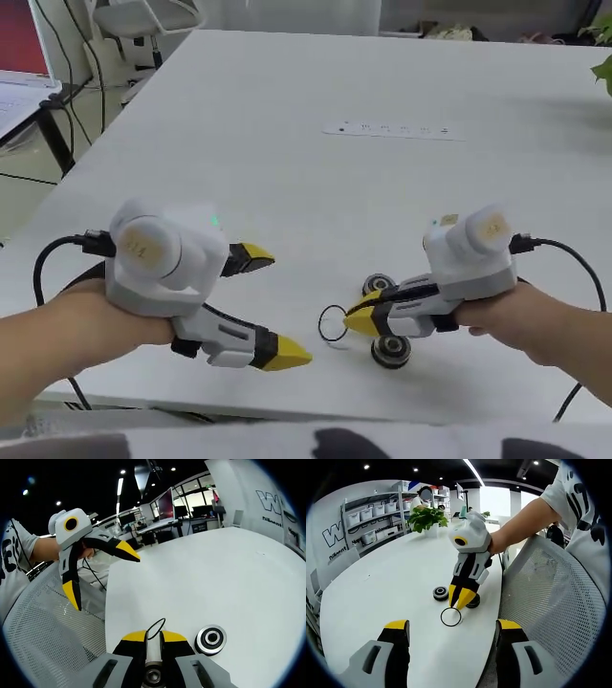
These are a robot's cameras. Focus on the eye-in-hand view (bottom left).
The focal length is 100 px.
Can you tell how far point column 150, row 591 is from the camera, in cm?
23.9 cm
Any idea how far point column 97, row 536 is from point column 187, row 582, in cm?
21.7 cm
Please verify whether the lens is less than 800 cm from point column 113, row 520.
yep
